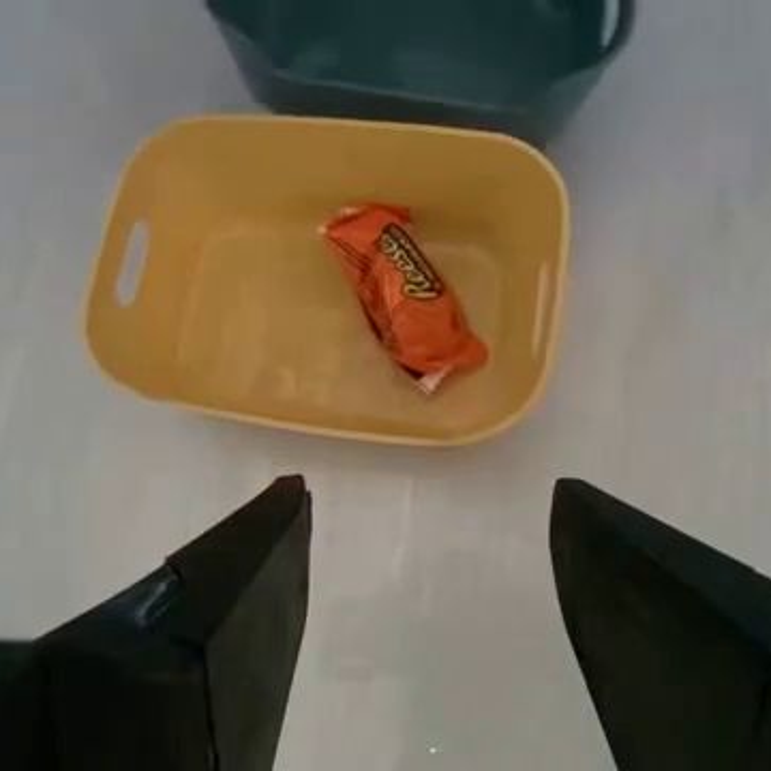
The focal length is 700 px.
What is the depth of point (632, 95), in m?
0.292
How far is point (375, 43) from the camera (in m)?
0.314
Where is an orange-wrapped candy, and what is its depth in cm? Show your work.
Location: (414, 311)
Endpoints: (355, 209), (450, 374)
Size in the image = sqrt((450 - 355)**2 + (374 - 209)**2) = 190 px
Physical size ~ 7.2 cm
Distance = focal length * physical size / size in the image = 700 * 7.2 / 190 = 26.5 cm
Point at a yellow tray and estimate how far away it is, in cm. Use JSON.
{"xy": [228, 328], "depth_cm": 28.3}
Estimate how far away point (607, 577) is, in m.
0.084
